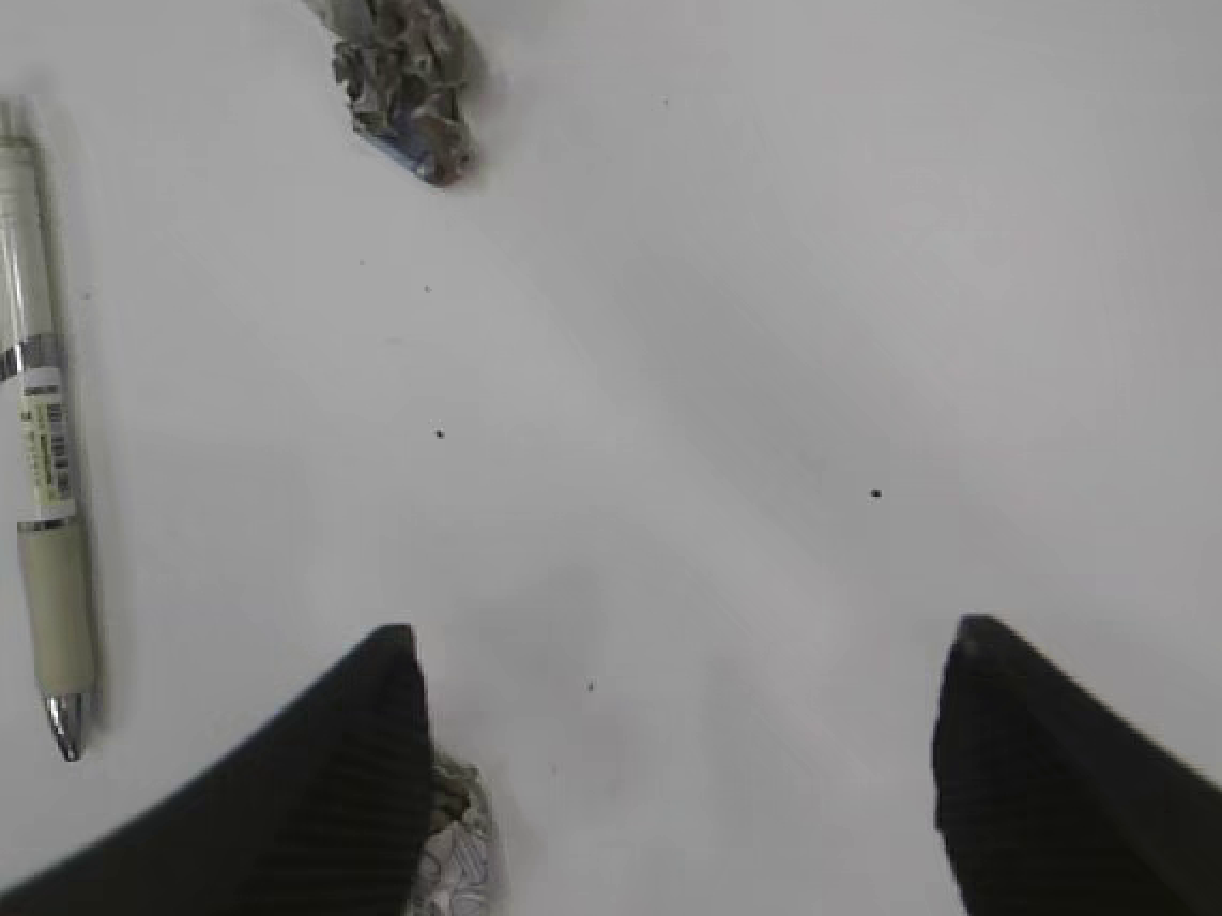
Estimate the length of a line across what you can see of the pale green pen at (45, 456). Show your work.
Actual size ≈ 14.8 cm
Endpoints: (9, 98), (76, 758)
Size in pixels = sqrt((76 - 9)^2 + (758 - 98)^2) = 663 px
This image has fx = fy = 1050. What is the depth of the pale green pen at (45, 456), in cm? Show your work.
Depth = focal length * actual size / size in pixels = 1050 * 14.8 / 663 = 23.4 cm
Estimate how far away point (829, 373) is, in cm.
24.3
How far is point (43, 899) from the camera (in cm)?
6.9
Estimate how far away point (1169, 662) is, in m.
0.25
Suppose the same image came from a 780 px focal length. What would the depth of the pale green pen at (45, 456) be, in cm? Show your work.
Depth = focal length * actual size / size in pixels = 780 * 14.8 / 663 = 17.4 cm
